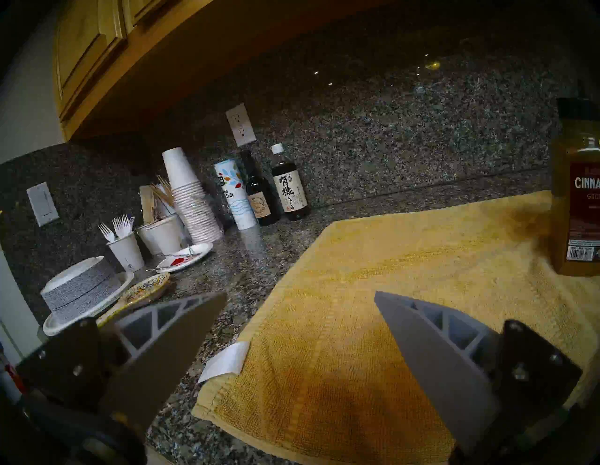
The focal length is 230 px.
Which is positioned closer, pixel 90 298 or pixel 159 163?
pixel 90 298

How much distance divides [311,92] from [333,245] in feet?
1.371

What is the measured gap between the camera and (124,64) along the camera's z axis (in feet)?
1.255

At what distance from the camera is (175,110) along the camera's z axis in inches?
27.50

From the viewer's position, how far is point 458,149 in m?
0.503

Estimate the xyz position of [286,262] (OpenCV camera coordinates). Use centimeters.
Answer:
(-2.1, 5.2, 39.8)

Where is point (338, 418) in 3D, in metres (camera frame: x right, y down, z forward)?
(0.026, 0.125, 0.139)

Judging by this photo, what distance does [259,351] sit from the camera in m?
0.217

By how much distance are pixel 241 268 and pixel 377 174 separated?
41.9 cm

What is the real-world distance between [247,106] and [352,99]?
0.294 metres

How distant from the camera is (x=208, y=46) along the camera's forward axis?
43.0cm

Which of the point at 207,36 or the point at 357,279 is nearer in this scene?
the point at 357,279

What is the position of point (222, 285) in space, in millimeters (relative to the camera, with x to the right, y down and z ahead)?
(-132, 91, 386)

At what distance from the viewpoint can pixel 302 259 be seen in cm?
38.0

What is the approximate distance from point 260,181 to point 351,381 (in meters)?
0.560

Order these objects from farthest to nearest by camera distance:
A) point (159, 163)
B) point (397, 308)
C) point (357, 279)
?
point (159, 163), point (357, 279), point (397, 308)

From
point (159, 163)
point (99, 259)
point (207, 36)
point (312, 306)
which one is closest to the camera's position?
point (312, 306)

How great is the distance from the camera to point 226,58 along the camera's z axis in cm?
51.8

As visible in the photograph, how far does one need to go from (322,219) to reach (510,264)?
394mm

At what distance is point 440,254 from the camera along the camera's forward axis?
0.901 ft

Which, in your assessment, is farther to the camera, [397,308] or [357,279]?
[357,279]

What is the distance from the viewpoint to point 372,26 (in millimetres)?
449

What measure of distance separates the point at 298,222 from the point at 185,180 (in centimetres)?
34.3
